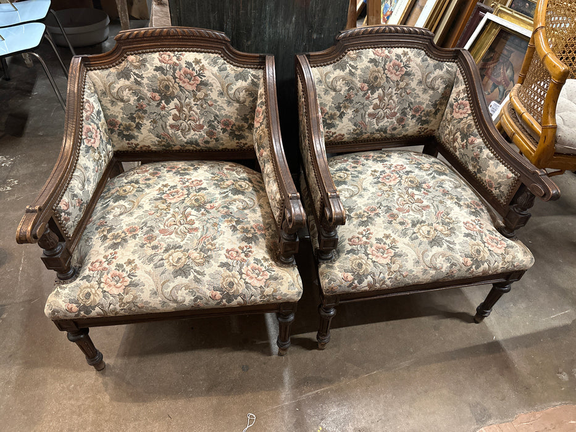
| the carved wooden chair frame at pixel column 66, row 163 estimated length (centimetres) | 86 |
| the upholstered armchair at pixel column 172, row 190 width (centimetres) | 63 |
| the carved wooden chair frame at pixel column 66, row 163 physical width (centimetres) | 60 |
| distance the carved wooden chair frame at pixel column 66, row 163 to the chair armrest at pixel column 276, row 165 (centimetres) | 49 |
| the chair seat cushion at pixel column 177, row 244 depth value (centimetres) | 110 |
